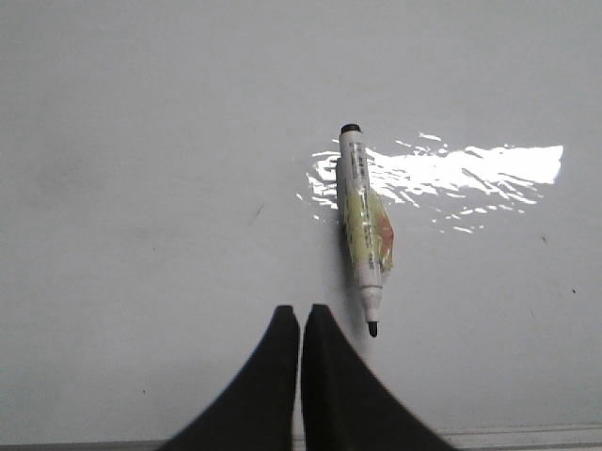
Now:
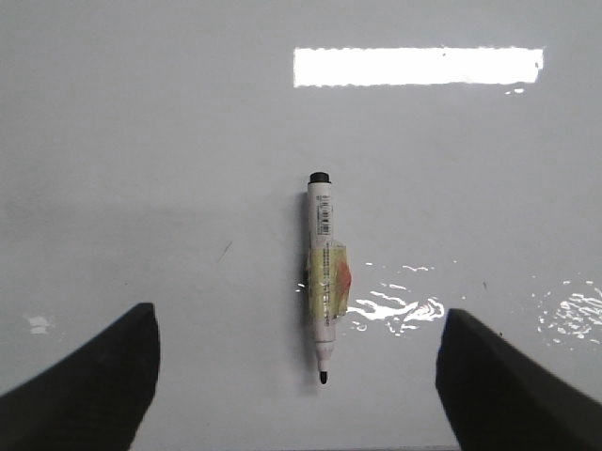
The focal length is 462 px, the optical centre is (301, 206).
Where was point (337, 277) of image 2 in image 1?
[378, 223]
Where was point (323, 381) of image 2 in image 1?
[373, 334]
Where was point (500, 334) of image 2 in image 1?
[573, 290]
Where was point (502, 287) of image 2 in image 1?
[565, 241]
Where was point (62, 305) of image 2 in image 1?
[85, 273]
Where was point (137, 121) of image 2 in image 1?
[171, 102]
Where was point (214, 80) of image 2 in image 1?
[244, 65]
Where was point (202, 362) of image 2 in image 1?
[234, 329]
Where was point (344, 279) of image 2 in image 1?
[386, 230]
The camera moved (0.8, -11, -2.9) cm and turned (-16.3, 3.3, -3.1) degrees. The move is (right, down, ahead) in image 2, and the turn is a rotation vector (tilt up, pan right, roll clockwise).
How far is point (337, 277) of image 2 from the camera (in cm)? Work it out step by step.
In image 1: (378, 223)
Lens distortion: small
Without the rotation = (378, 223) rotated by (16.3, -3.3, 3.1) degrees = (355, 93)
Disparity in y = 93 - 277 = -184 px
Pixels from centre = 93 - 206 = -113 px
Depth = (focal length * move down - pixels from centre * move ahead) / disparity = (462 * (-11) - (-113) * (-2.9)) / (-184) = (-5082 - 327.7) / (-184) = -5409.7 / (-184) = 29.4 cm
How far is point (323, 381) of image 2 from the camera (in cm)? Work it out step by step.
In image 1: (373, 334)
Lens distortion: small
Without the rotation = (373, 334) rotated by (16.3, -3.3, 3.1) degrees = (340, 202)
Disparity in y = 202 - 381 = -179 px
Pixels from centre = 202 - 206 = -4 px
Depth = (focal length * move down - pixels from centre * move ahead) / disparity = (462 * (-11) - (-4) * (-2.9)) / (-179) = (-5082 - 11.6) / (-179) = -5093.6 / (-179) = 28.5 cm
